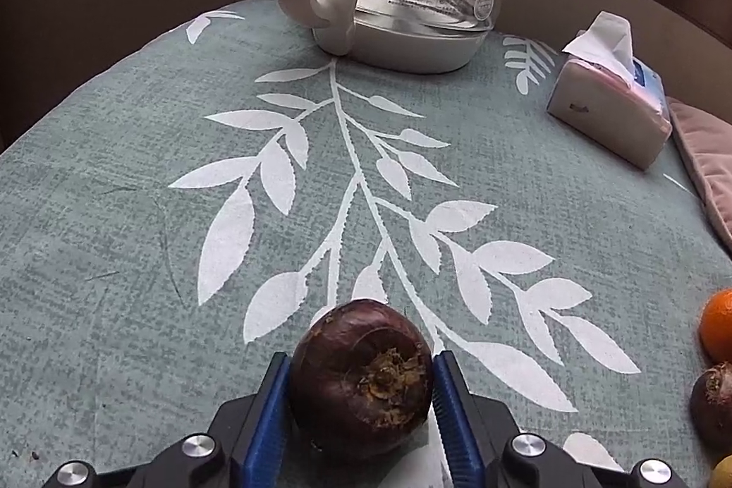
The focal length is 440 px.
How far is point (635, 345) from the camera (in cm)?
16.2
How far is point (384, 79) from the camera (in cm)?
27.5
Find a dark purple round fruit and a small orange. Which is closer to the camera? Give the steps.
Dark purple round fruit: at (361, 364), depth ≈ 10.5 cm
Small orange: at (729, 329), depth ≈ 15.1 cm
Comparison: 10.5 < 15.1
Closer: dark purple round fruit
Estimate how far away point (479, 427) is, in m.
0.08
